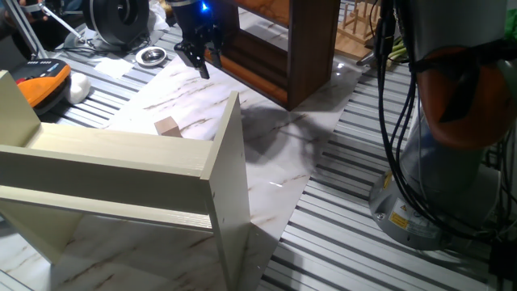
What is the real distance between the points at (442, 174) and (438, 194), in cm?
3.9
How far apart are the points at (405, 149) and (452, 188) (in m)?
0.107
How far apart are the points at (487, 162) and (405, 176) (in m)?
0.138
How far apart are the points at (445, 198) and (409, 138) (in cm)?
12.4
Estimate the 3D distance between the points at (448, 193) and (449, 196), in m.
0.006
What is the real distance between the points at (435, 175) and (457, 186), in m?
0.041
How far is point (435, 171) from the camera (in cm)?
66.2
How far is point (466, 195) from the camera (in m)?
0.667
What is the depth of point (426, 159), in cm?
67.3
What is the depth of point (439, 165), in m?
0.661
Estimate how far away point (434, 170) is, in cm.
66.3
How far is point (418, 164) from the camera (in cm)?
67.9
